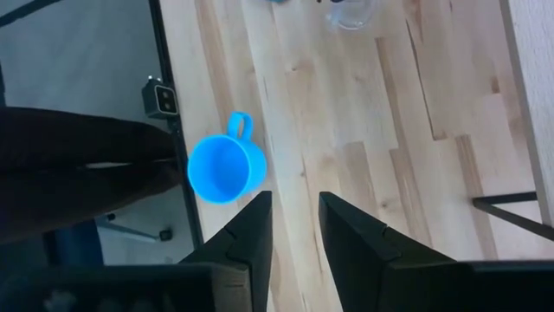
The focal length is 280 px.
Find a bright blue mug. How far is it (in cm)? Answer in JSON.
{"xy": [228, 165], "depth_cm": 43.8}
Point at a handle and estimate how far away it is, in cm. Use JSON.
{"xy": [239, 116], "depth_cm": 36.1}
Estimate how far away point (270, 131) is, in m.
0.430
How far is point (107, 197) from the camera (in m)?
0.887
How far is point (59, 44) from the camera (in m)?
1.569
